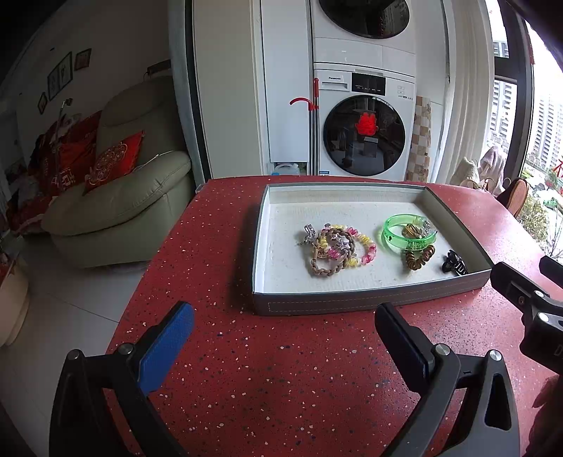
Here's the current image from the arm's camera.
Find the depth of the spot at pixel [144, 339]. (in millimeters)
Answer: 69 mm, roughly.
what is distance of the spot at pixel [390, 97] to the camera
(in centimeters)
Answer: About 90.4 cm from the camera.
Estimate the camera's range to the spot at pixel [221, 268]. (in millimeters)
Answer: Close to 254 mm.
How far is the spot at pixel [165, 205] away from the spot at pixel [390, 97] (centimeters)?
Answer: I get 126.0 cm.
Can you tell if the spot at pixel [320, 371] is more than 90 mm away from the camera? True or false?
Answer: true
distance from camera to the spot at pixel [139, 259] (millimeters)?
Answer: Somewhere near 889 mm.
